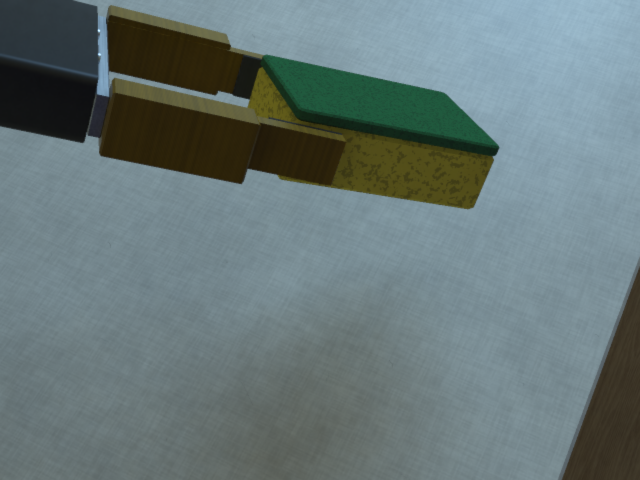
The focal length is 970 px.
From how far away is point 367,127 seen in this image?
456 mm

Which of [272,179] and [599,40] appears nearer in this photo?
[272,179]

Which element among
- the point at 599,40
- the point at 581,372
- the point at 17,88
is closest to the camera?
the point at 17,88

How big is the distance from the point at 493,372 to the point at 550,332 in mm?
42

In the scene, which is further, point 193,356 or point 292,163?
point 193,356

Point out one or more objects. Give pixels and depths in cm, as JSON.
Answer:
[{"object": "sponge", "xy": [381, 131], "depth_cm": 45.9}]

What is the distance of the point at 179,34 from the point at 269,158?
105 millimetres

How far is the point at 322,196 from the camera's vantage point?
606mm

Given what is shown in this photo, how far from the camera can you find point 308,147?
0.440m

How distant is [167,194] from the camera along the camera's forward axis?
24.09 inches

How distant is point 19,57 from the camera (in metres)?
0.395

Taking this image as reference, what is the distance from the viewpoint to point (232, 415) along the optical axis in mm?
532

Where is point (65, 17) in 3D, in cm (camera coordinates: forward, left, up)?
(45.8, 12.0, 10.5)

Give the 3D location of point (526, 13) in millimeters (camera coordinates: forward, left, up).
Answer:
(682, -145, 159)

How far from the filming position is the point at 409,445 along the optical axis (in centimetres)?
51.9

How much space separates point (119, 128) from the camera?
406 millimetres

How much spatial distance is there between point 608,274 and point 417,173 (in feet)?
0.529

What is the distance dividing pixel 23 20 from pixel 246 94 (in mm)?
128
